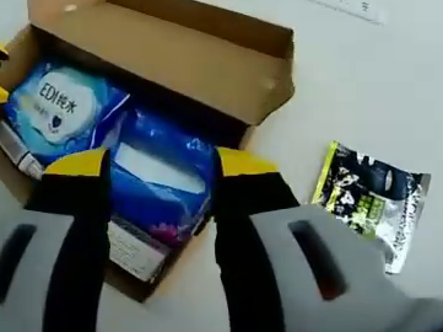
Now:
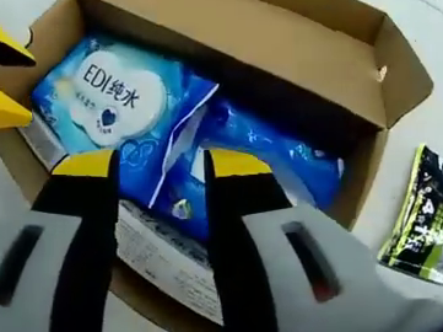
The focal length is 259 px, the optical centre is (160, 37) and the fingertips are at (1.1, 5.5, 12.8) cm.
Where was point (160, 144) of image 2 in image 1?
[90, 139]
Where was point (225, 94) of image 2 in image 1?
[137, 101]
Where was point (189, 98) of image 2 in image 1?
[108, 105]
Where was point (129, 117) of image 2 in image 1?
[70, 120]
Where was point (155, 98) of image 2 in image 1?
[88, 106]
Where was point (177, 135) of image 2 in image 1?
[104, 133]
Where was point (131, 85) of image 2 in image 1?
[72, 97]
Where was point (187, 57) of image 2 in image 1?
[111, 75]
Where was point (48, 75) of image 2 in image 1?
[14, 92]
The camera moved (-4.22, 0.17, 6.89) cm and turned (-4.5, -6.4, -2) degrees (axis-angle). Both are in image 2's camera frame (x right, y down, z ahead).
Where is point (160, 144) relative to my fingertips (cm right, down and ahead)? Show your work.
Match in image 1: (90, 139)
Lens distortion: too large to triangulate
Depth ≈ 16.8 cm
Right of the camera ≈ 0.0 cm
Down from the camera ≈ 7.4 cm
Offset = (right, down, depth) - fingertips = (0.0, 7.4, 16.8) - (1.1, 5.5, 12.8) = (-1.1, 1.9, 4.0) cm
Between the fingers? no
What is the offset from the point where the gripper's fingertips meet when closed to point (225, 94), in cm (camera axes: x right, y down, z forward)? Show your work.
Match in image 1: (137, 101)
Lens distortion: small
With the camera's turn undone = (137, 101) rotated by (4.5, 6.4, 2) degrees = (164, 79)
Disparity in x = 164 - 225 = -61 px
Pixels from centre = 164 - 160 = 4 px
Depth = (focal length · move right - pixels from centre · move ahead) / disparity = (259 · (-4.22) - 4 · 6.89) / (-61) = (-1092.98 - 27.56) / (-61) = -1120.54 / (-61) = 18.4 cm
Right of the camera ≈ 4.8 cm
Down from the camera ≈ 4.2 cm
Offset = (right, down, depth) - fingertips = (4.8, 4.2, 18.4) - (1.1, 5.5, 12.8) = (3.7, -1.3, 5.6) cm
Between the fingers? no
